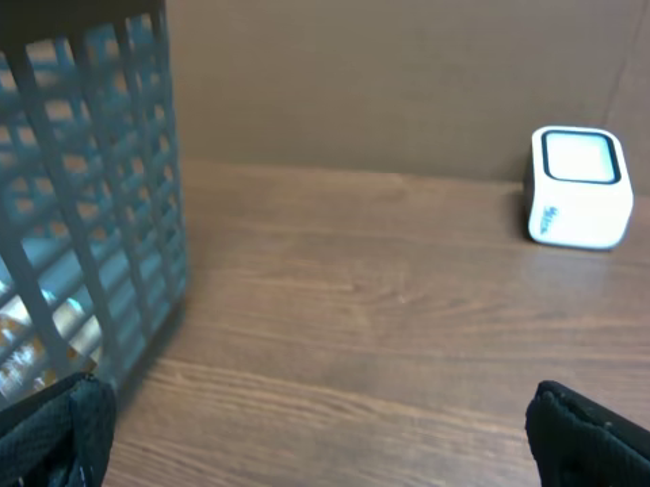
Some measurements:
What is the true 3D distance from the point at (386,249) to the point at (249,194) in cm? Number only. -> 21.5
Is the distance from the camera to the point at (457,353) greater than the distance to the point at (249,194)? Return a boolean. -> false
What's the range from the camera to the point at (386,249) in cm? Number only. -> 47.3
Farther one, the point at (61,426) or the point at (409,225)? -> point at (409,225)
how far away is the point at (106,133) from the camera in this shot
Measure in cm. Number only. -> 22.6
